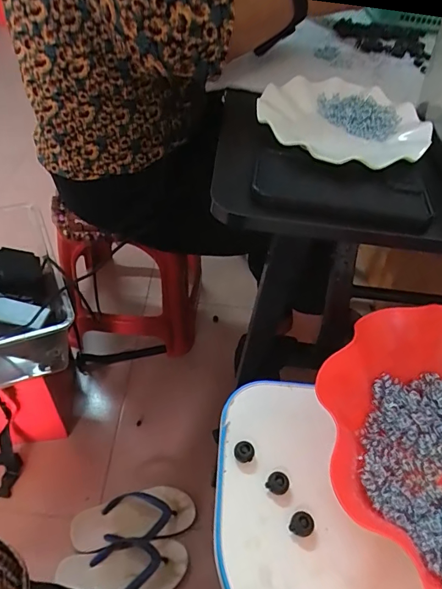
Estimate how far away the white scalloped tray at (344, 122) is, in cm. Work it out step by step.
Edge pixels: (256, 102), (432, 141)
Actual span ~ 19.5 cm
Span in pixels = sqrt((432 - 256)**2 + (141 - 102)**2) = 180 px
Focal length ~ 430 px
Depth = focal length * actual span / span in pixels = 430 * 19.5 / 180 = 46.6 cm
